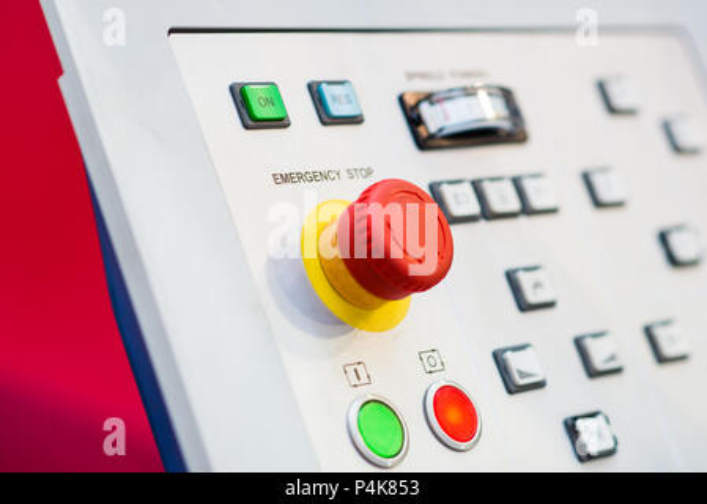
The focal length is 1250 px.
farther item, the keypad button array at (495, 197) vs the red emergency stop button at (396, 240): The keypad button array.
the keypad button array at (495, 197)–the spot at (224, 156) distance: 12.6 cm.
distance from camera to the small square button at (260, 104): 49.3 cm.
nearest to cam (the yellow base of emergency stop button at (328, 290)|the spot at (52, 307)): The yellow base of emergency stop button at (328, 290).
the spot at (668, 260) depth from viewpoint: 59.6 cm.
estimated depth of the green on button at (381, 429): 46.3 cm.
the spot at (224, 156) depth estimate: 48.1 cm.
